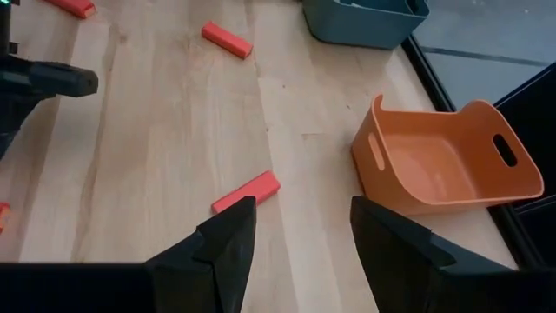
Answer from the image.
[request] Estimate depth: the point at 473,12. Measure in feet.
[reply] 8.9 feet
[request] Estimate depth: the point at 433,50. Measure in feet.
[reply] 7.1 feet
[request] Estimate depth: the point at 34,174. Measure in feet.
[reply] 0.9 feet
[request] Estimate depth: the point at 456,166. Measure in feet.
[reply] 1.3 feet
